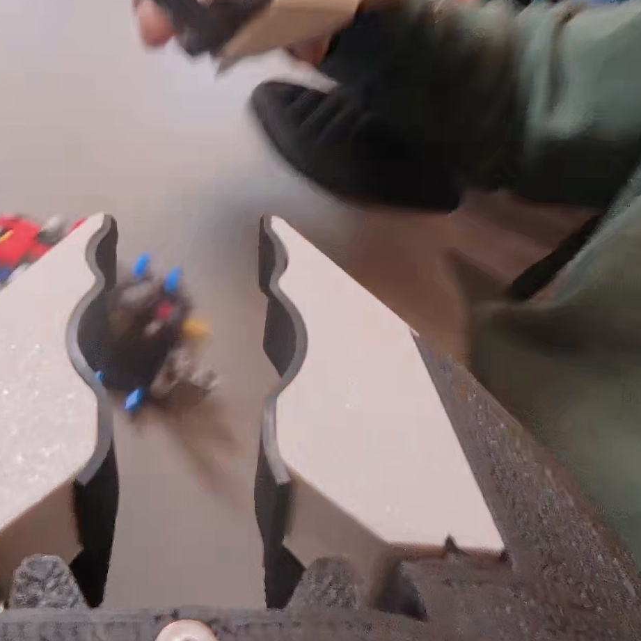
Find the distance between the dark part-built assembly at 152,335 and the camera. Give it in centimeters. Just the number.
20.6
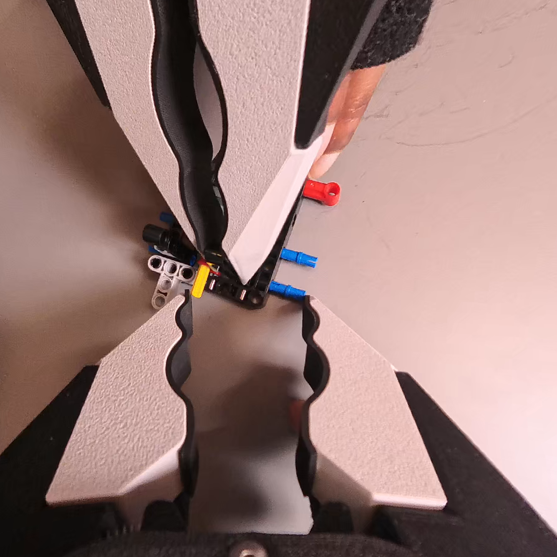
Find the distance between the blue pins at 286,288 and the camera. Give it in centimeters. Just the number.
15.4
